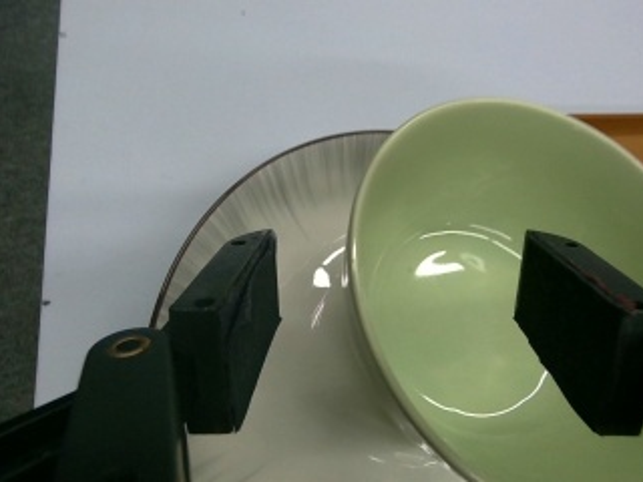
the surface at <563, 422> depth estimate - 0.14 m
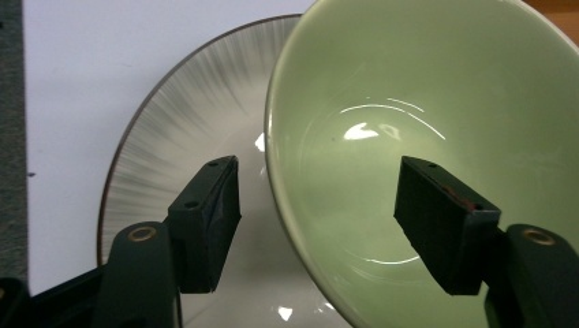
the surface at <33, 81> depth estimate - 0.13 m
